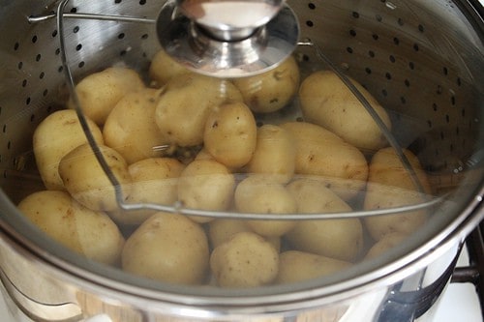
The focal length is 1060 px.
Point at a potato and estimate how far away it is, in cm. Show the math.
Position in the image: (75, 225)
Edge pixels: (25, 197), (120, 251)
Span in the image = sqrt((120 - 25)^2 + (251 - 197)^2) = 109 px
Real span ≈ 6.0 cm
Depth = focal length * real span / span in the image = 1060 * 6.0 / 109 = 58.3 cm
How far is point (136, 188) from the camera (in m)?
0.596
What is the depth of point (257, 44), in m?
0.610
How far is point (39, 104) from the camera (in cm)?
64.8
